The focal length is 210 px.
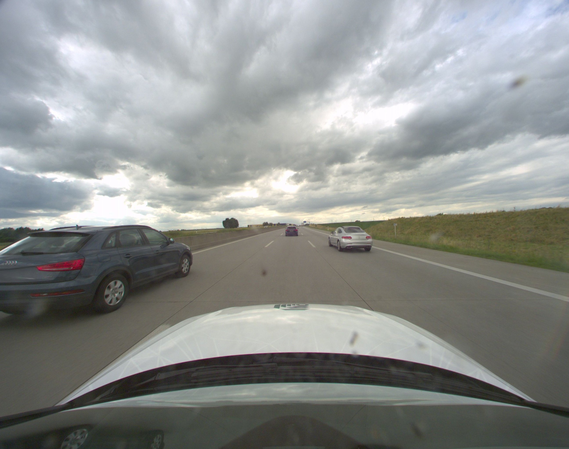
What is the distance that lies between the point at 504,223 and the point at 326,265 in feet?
115

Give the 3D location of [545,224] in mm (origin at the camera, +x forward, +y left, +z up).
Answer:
(23564, -28478, -184)

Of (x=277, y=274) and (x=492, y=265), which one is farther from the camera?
(x=492, y=265)

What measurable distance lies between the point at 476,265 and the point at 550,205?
34618 mm

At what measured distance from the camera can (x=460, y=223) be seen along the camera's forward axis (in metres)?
36.4

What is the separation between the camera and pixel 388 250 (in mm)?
11902

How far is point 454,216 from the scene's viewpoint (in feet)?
134

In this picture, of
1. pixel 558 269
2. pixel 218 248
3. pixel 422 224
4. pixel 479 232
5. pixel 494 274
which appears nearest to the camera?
pixel 494 274

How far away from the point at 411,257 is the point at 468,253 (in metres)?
3.26

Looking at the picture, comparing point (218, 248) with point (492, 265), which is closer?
point (492, 265)

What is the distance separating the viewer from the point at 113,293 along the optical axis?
388cm

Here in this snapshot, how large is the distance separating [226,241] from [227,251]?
26.3 feet

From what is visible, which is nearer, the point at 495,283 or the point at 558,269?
the point at 495,283

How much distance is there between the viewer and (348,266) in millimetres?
7811

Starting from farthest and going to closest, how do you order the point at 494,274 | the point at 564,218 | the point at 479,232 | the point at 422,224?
the point at 422,224
the point at 479,232
the point at 564,218
the point at 494,274

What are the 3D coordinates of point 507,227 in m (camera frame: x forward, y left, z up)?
(27.67, -28.52, -0.51)

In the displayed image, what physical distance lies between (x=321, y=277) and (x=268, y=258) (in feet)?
13.9

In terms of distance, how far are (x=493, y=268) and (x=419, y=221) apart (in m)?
48.4

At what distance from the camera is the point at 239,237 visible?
2539 cm

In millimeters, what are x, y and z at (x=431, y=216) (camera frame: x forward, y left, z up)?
(48119, -32280, 1495)

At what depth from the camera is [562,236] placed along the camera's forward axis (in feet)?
68.0

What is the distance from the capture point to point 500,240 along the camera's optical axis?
79.2 feet

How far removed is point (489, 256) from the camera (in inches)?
358
